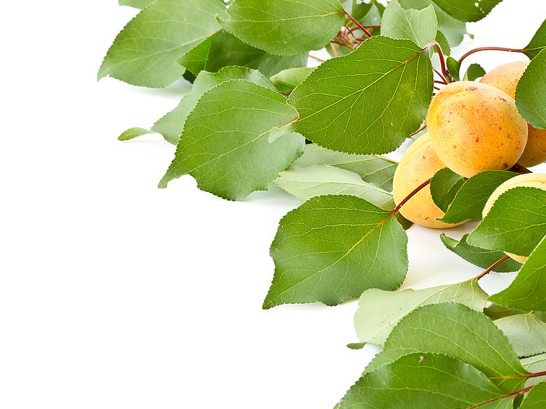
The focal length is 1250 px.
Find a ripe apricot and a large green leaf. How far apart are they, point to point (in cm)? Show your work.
Ripe apricot: at (536, 136), depth ≈ 60.0 cm
Large green leaf: at (424, 386), depth ≈ 49.4 cm
Gap in the image plane ≈ 12.5 cm
Depth gap = 60.0 - 49.4 = 10.6 cm
Total distance = sqrt(gap in the image plane^2 + depth gap^2) = sqrt(12.5^2 + 10.6^2) = 16.4 cm
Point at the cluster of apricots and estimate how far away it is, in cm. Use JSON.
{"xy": [474, 143], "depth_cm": 56.4}
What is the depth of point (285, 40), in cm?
67.2
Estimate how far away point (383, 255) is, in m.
0.605
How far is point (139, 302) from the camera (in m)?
0.610
